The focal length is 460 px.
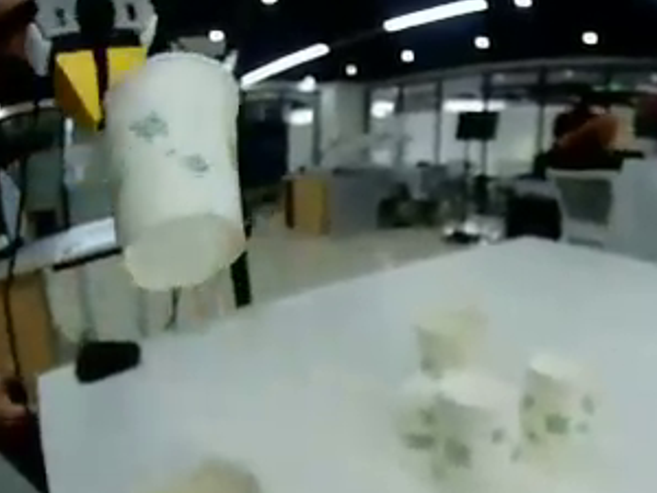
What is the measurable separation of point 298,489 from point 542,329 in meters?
0.411

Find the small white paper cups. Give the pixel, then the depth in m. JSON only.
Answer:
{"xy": [482, 404], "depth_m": 0.263}

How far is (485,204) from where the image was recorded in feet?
17.089

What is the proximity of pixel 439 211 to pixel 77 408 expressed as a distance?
517.6 centimetres

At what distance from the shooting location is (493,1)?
13.526 ft

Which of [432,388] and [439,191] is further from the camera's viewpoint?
[439,191]

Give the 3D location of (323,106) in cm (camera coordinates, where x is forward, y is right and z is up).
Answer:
(584.1, -14.8, 179.2)

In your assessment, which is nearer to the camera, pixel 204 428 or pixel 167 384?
pixel 204 428

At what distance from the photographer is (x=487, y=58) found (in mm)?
5338

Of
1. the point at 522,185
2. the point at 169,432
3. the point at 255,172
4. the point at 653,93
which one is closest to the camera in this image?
the point at 169,432

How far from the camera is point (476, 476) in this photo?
0.265 metres

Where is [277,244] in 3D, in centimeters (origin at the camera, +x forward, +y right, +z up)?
(521.7, -58.0, 3.5)

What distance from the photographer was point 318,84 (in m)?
5.826

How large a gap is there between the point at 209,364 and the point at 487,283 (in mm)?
502

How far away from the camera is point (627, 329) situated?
54.2 centimetres

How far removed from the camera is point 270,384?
487 millimetres

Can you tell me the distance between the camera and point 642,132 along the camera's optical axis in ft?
7.820

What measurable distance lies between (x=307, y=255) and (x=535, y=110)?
316.8 cm
